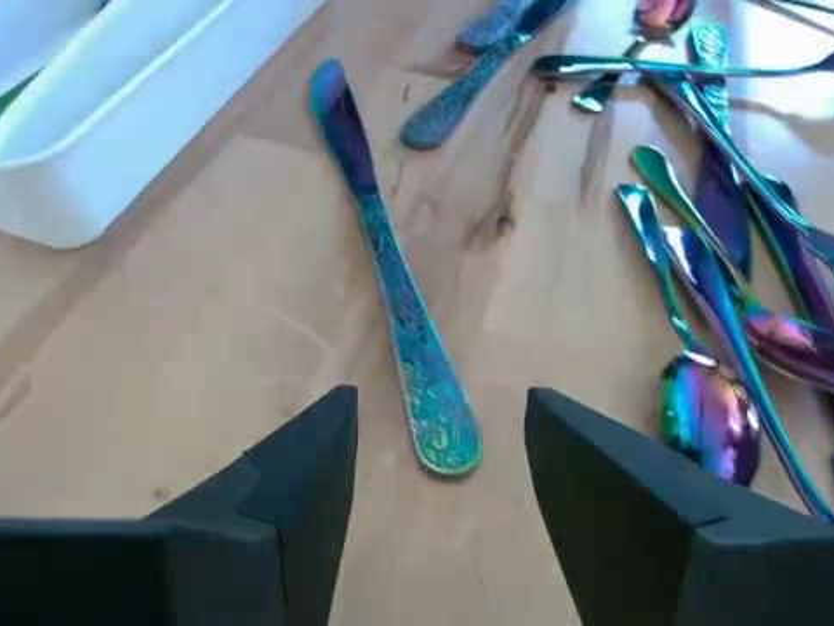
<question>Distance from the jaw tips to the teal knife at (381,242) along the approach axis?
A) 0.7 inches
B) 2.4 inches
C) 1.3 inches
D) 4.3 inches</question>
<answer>D</answer>
